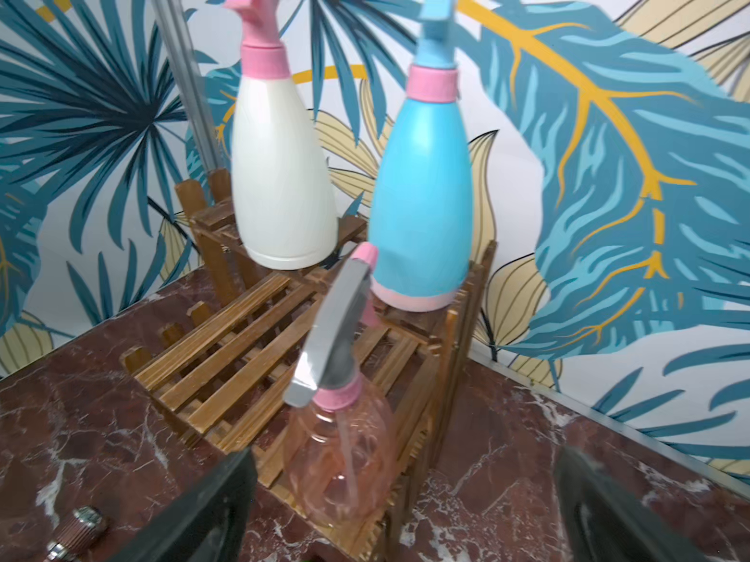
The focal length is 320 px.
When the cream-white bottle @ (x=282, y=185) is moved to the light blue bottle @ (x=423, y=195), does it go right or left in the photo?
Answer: right
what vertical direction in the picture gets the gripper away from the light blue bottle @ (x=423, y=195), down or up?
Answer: down
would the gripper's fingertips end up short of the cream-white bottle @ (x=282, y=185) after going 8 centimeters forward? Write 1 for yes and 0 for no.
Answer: 1
